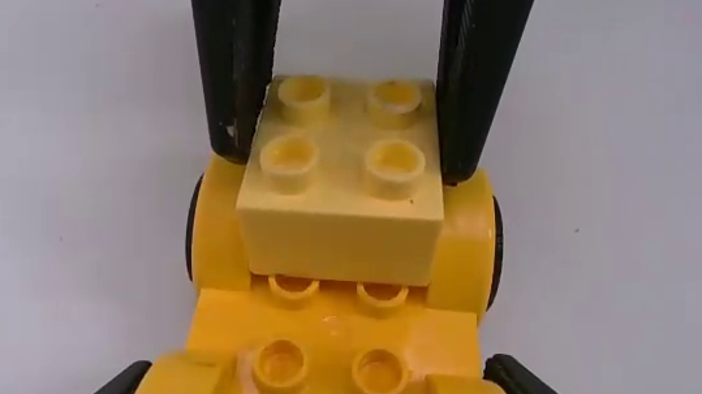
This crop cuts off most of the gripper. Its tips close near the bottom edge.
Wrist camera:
Q: how to center the jaws on the pale yellow brick near (344,245)? left or right, up or down, how much
I need it in cm.
A: 0.3 right / 2.8 up
